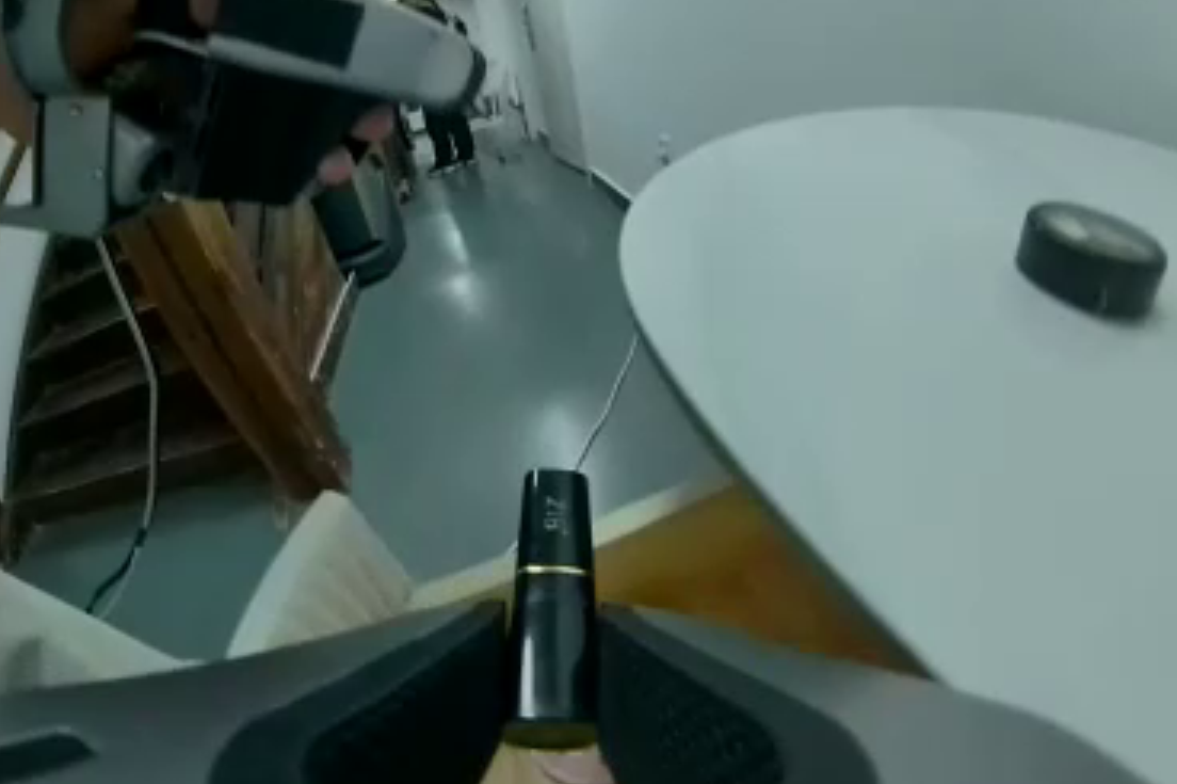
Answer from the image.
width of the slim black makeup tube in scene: 2.0 centimeters
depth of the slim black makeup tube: 11.0 centimeters
